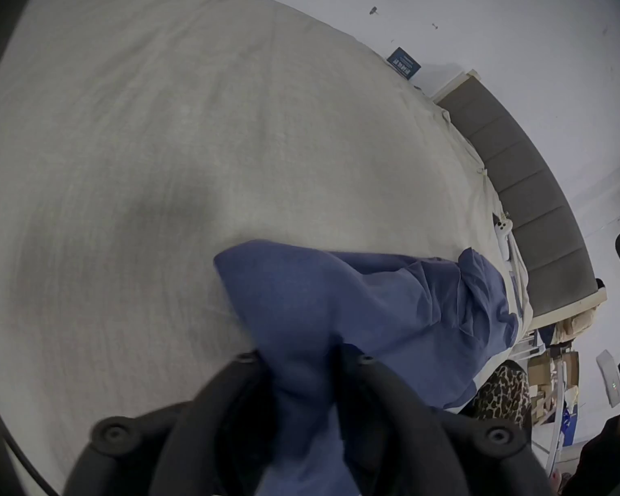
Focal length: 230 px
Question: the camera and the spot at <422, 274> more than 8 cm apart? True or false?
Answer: true

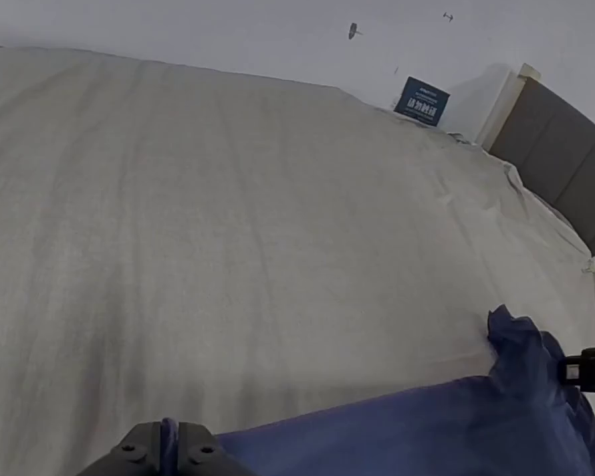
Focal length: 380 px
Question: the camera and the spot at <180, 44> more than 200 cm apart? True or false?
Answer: false

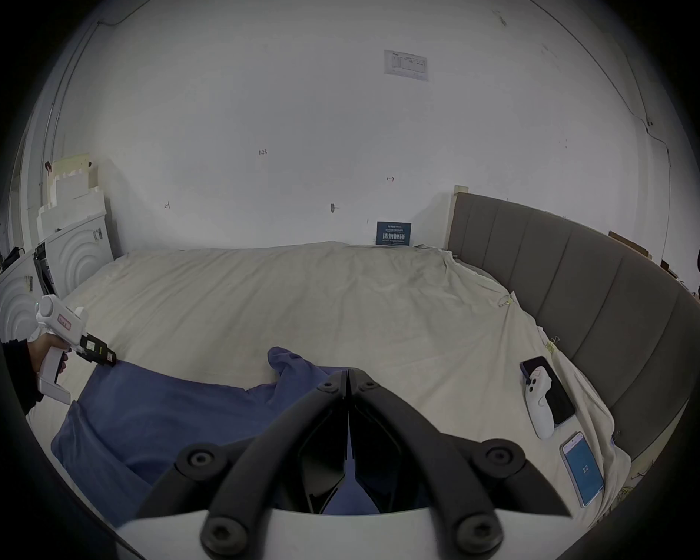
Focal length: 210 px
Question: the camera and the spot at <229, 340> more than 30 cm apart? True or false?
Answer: true

